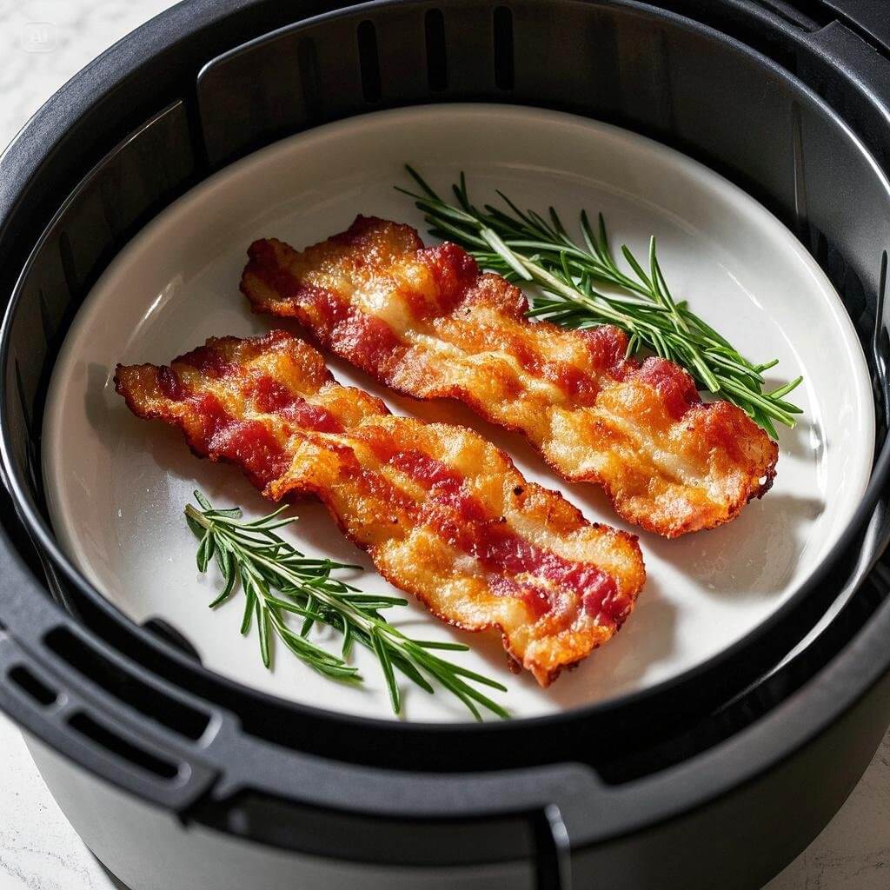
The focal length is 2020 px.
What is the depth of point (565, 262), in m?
0.52
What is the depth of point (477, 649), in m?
0.46
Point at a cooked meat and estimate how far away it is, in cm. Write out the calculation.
Location: (517, 372)
Opposite edges: (255, 243), (762, 492)
Apparent span = sqrt((762 - 255)**2 + (492 - 243)**2) = 565 px
Physical span ~ 13.9 cm
Depth = focal length * physical span / apparent span = 2020 * 13.9 / 565 = 49.7 cm
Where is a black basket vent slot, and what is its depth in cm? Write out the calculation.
Location: (127, 687)
Opposite edges: (47, 634), (202, 733)
Apparent span = sqrt((202 - 47)**2 + (733 - 634)**2) = 184 px
Physical span ~ 3.9 cm
Depth = focal length * physical span / apparent span = 2020 * 3.9 / 184 = 42.8 cm
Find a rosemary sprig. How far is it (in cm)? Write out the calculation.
Location: (595, 307)
Opposite edges: (407, 169), (799, 410)
Apparent span = sqrt((799 - 407)**2 + (410 - 169)**2) = 460 px
Physical span ~ 11.8 cm
Depth = focal length * physical span / apparent span = 2020 * 11.8 / 460 = 51.8 cm
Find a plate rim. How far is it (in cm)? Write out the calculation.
Location: (577, 121)
Opposite edges: (90, 295), (869, 451)
Apparent span = sqrt((869 - 90)**2 + (451 - 295)**2) = 794 px
Physical span ~ 20.4 cm
Depth = focal length * physical span / apparent span = 2020 * 20.4 / 794 = 51.9 cm
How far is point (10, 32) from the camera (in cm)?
62.3
